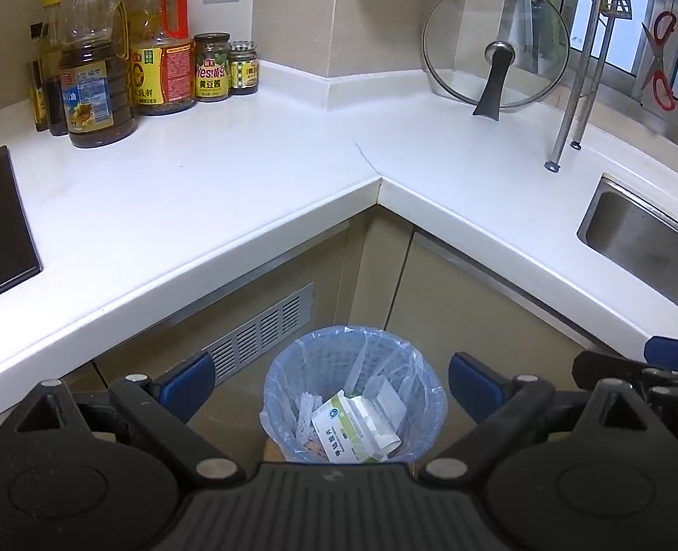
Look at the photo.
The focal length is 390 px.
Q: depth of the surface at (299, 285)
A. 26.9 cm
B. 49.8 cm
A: B
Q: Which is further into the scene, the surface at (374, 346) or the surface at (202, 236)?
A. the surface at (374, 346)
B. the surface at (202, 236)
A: A
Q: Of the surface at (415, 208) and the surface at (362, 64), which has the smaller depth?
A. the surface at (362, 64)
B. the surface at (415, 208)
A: B
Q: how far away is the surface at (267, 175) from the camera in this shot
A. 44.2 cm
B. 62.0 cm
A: A
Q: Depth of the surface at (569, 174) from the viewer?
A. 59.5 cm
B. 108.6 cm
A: A
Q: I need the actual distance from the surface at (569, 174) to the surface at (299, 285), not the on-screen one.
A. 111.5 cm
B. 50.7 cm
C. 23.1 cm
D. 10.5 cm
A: B
